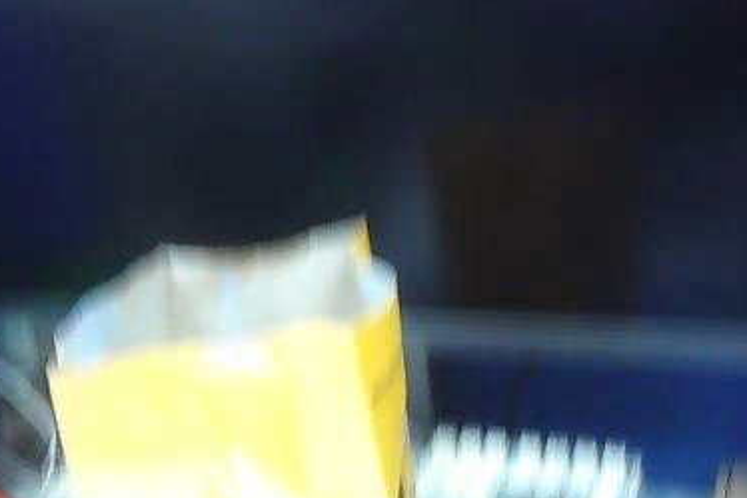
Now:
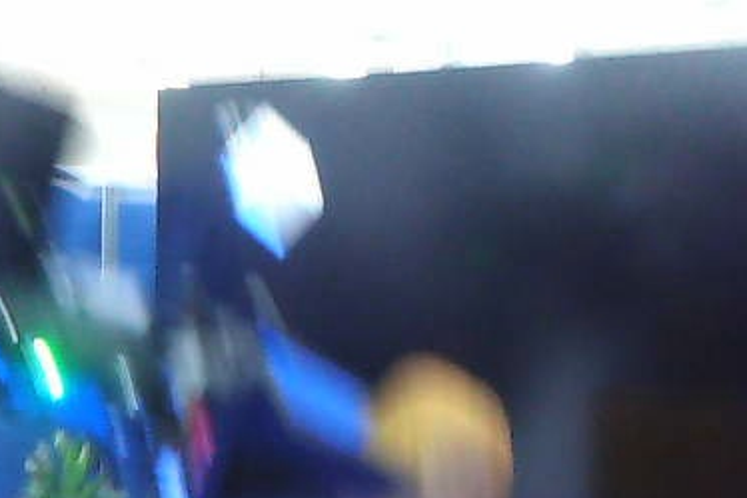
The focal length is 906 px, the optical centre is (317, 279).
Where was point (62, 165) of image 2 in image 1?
out of view
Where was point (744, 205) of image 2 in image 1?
out of view
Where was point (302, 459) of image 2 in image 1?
moved
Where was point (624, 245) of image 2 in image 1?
out of view
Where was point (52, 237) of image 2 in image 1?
moved
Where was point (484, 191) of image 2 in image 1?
out of view
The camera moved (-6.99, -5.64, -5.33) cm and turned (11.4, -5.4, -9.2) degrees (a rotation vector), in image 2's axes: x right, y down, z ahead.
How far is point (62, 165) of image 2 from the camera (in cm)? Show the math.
Match in image 1: out of view, so can't triangulate
Depth: about 32.9 cm
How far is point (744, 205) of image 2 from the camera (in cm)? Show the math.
Match in image 1: out of view, so can't triangulate
Depth: about 53.6 cm
